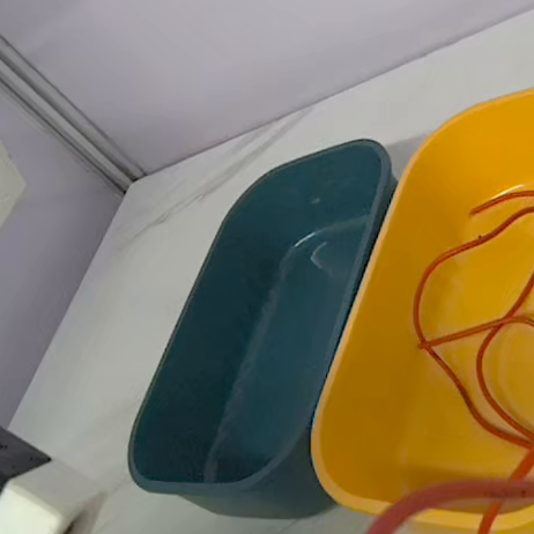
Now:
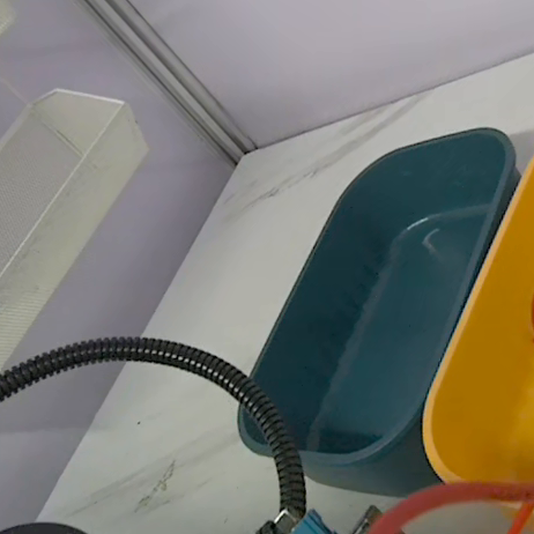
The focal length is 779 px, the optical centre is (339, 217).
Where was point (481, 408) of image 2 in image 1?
[369, 419]
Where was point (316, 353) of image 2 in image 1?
[209, 379]
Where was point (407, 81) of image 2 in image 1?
[290, 97]
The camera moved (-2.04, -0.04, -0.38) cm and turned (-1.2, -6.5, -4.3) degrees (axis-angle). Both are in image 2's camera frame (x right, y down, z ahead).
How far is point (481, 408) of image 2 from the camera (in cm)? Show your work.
Same point in image 1: (369, 419)
Lens distortion: small, but non-square pixels can throw off triangulation
Depth by eye ~ 42.8 cm
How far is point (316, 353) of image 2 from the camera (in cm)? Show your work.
Same point in image 1: (209, 379)
Lens distortion: small, but non-square pixels can throw off triangulation
Depth by eye ~ 56.8 cm
